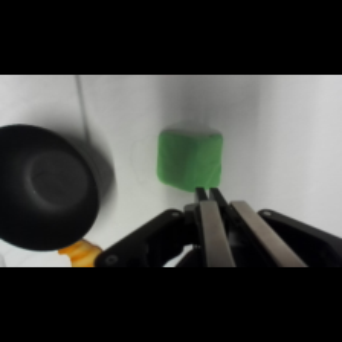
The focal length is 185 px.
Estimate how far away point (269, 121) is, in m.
0.277
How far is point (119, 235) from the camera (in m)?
0.321
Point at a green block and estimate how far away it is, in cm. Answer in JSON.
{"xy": [189, 157], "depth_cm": 24.8}
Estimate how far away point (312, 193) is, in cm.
30.4
